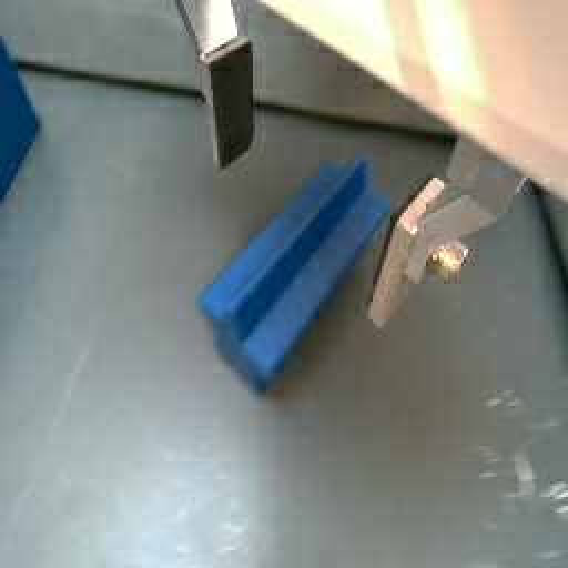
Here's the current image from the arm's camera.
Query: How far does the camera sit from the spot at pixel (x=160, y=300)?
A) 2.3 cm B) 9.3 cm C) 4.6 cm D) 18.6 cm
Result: D
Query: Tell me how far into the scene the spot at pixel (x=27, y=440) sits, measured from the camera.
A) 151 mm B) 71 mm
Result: A
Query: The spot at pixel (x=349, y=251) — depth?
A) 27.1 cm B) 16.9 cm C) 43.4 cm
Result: B
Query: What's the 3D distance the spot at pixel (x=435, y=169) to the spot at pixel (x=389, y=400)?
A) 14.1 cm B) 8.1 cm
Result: A
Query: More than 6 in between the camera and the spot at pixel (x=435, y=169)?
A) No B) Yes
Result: B
